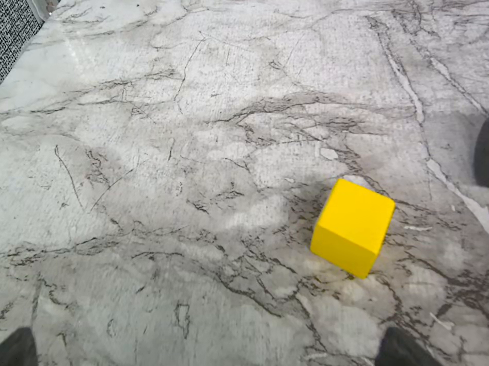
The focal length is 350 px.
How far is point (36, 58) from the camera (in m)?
0.33
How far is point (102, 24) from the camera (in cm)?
35.3
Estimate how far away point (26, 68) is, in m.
0.32
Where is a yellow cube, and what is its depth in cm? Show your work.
Pixel: (356, 215)
Opposite edges: (335, 264), (368, 190)
Span in pixels = √((368 − 335)² + (264 − 190)²) = 81 px
Physical span ≈ 3.9 cm
Depth = focal length × physical span / span in pixels = 350 × 3.9 / 81 = 16.9 cm
